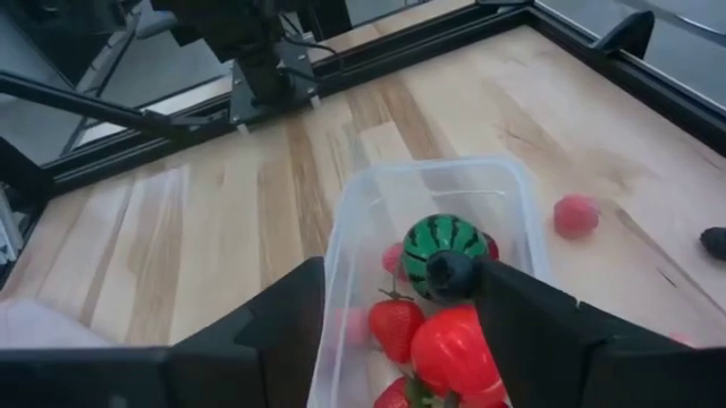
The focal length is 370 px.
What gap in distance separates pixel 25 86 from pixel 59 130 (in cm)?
288.4

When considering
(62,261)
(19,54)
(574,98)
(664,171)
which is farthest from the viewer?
(19,54)

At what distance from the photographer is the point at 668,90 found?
341 mm

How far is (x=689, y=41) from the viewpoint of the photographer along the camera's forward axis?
1.701 meters

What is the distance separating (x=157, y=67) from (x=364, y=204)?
11.302 feet

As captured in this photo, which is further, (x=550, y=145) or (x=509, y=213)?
(x=550, y=145)

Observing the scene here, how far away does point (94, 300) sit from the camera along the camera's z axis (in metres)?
0.375

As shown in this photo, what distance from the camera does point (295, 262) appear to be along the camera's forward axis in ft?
1.115

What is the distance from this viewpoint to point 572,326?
0.064 metres

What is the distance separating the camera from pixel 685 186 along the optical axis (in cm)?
28.8

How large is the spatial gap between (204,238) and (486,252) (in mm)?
292

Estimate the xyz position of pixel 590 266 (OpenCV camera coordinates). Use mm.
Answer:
(165, 45, 267)

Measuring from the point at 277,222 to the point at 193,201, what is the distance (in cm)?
13.2

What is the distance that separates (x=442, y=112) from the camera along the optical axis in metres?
0.426

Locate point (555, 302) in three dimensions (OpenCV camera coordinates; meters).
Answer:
(0.039, 0.020, 0.074)

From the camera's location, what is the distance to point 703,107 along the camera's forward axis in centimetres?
31.7

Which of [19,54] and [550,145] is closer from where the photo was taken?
[550,145]

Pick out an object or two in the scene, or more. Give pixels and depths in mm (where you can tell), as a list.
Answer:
- small dark berry (449, 273)
- red pepper (450, 351): 204 mm
- little strawberry (393, 324): 241 mm
- green striped ball (437, 246)
